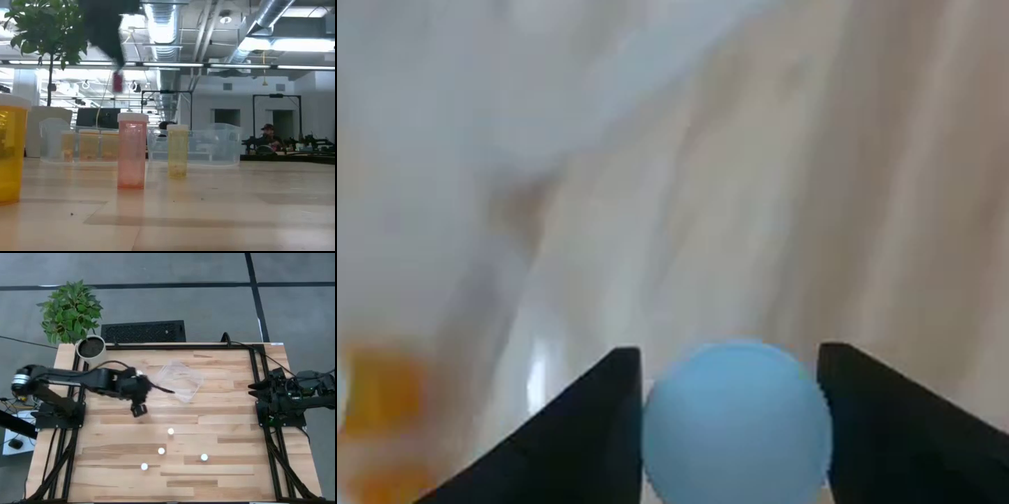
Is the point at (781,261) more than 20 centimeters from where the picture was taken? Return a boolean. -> True
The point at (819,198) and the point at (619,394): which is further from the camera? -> point at (819,198)
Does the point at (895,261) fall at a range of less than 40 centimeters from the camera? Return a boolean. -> True
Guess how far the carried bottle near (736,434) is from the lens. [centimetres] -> 10
